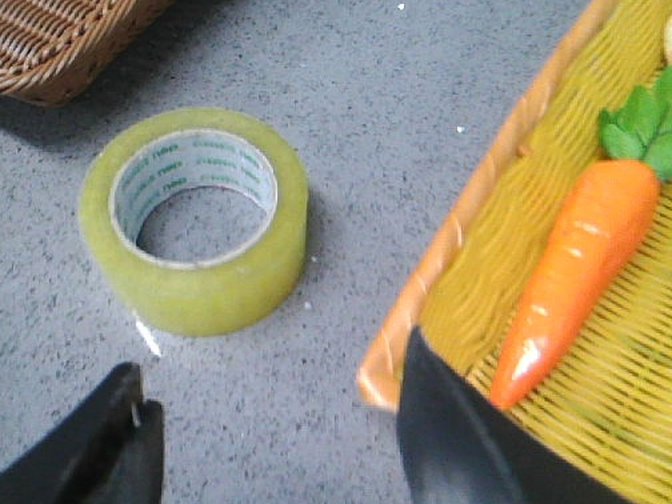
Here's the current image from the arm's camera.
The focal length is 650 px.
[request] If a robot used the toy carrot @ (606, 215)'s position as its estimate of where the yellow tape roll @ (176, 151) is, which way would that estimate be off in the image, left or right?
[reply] right
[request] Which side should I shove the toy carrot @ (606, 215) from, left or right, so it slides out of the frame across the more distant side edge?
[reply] right
